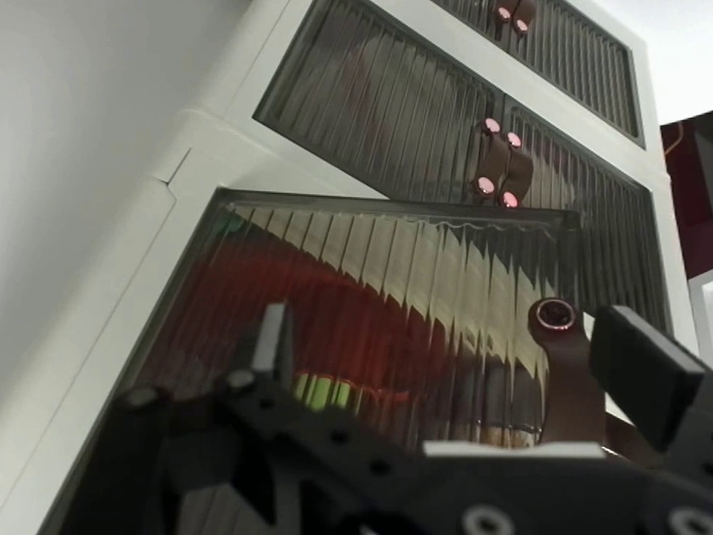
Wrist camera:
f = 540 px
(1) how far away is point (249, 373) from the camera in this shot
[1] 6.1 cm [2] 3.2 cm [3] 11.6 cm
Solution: [3]
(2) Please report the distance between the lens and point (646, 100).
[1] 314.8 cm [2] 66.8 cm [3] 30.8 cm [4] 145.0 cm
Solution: [2]
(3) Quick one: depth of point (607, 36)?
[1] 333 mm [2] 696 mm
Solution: [2]
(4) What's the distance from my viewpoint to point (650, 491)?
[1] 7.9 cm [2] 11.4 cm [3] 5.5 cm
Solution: [1]
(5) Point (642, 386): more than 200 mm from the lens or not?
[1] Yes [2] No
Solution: [2]
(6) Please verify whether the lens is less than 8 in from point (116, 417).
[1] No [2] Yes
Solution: [2]
